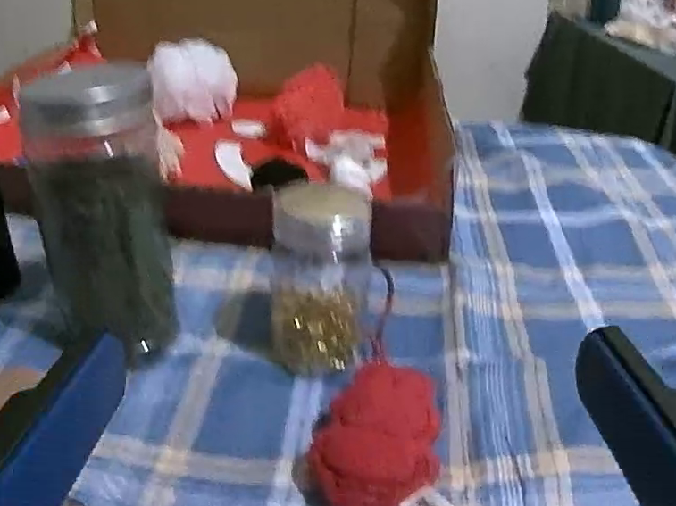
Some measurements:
Question: Which side of the round metal lid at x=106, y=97 is the inner side, facing the red knitted soft toy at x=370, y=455, in the image, right or left?
Answer: Right

Question: Suppose the picture is drawn on a screen starting at its top row. Which shows up first, the round metal lid or the red knitted soft toy?
Answer: The round metal lid

Question: If someone accidentally deleted half the image and the round metal lid vanished, which half went, left or right?
Answer: Left

Question: Cropping in from just one edge, from which edge, bottom or top, would the round metal lid survive longer than the red knitted soft toy?
Answer: Bottom

